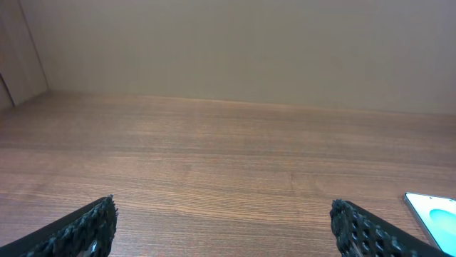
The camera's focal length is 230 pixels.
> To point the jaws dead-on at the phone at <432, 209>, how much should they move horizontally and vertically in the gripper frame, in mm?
Right: 284 millimeters, down: 167 millimeters.
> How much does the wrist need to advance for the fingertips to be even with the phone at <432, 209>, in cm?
16.6 centimeters.
